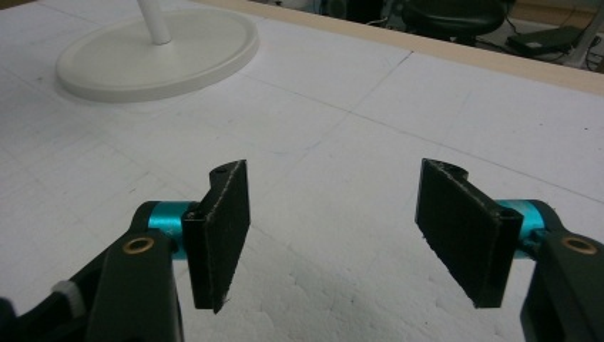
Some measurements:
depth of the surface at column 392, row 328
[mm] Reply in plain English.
Looking through the camera, the surface at column 392, row 328 is about 130 mm away.
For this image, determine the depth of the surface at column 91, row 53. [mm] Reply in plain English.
The estimated depth of the surface at column 91, row 53 from the camera is 325 mm.
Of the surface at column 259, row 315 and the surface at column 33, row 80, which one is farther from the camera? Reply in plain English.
Between the surface at column 259, row 315 and the surface at column 33, row 80, the one that lies farther from the camera is the surface at column 33, row 80.
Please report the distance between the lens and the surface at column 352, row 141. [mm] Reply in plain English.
The estimated depth of the surface at column 352, row 141 from the camera is 218 mm.
